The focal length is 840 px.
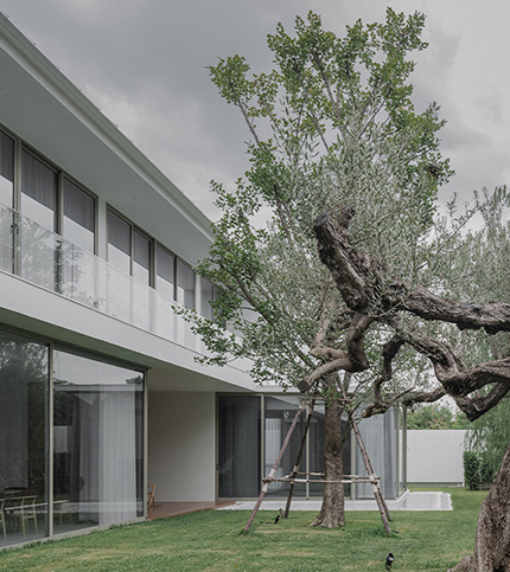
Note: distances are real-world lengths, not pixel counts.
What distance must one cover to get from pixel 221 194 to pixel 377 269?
6394 mm

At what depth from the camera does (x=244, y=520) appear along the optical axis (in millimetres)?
15542

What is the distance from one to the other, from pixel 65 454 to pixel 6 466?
6.06ft

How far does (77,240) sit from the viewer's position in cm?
1436

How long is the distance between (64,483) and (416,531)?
17.7 feet

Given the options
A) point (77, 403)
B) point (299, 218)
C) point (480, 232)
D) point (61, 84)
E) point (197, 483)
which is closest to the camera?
point (299, 218)

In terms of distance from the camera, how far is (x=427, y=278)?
24.3 ft

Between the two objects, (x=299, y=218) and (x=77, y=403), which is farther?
(x=77, y=403)

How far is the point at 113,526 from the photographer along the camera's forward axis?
14190 mm

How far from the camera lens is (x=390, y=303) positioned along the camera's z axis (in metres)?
6.66

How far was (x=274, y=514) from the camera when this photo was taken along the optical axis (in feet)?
55.6

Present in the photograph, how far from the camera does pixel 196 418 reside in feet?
71.0

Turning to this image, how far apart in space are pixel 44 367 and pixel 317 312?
13.5ft

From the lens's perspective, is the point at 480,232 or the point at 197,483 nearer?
the point at 480,232

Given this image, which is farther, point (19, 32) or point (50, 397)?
point (50, 397)

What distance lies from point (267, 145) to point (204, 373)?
720 centimetres

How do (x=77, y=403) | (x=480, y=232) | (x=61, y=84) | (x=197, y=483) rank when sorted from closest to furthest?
1. (x=480, y=232)
2. (x=61, y=84)
3. (x=77, y=403)
4. (x=197, y=483)

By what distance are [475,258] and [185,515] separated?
33.9ft

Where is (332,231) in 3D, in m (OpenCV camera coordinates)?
(0.54, -0.39, 5.98)

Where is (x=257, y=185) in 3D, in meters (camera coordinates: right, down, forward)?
(0.03, -1.40, 11.63)

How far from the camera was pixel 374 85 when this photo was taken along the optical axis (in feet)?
38.7

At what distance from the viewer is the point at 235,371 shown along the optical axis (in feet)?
64.1

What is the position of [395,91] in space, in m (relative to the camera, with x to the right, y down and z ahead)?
(1.89, -2.64, 11.59)
